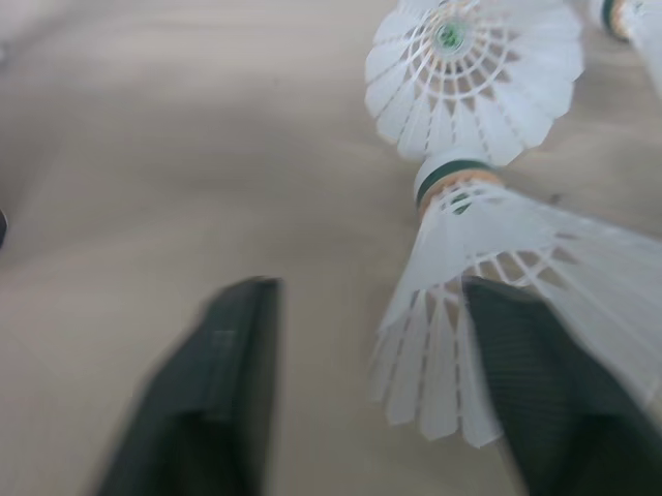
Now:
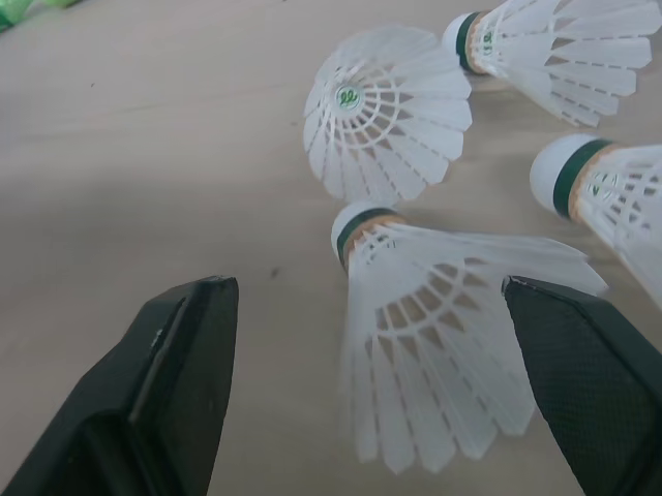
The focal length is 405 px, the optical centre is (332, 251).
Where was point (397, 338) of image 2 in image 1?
moved
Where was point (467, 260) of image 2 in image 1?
moved
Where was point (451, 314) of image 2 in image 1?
moved
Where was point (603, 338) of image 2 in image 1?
on the gripper
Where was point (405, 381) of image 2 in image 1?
moved
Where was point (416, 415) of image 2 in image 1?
moved
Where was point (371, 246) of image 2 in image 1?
moved
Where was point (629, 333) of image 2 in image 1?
on the gripper
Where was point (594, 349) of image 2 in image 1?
on the gripper
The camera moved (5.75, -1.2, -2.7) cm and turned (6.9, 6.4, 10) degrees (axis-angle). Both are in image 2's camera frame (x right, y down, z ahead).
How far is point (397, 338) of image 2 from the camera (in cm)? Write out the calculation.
Same point in image 1: it moved, so can't triangulate
Depth ≈ 11.9 cm
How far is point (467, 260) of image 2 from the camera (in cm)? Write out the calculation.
Same point in image 1: it moved, so can't triangulate
Depth ≈ 12.4 cm
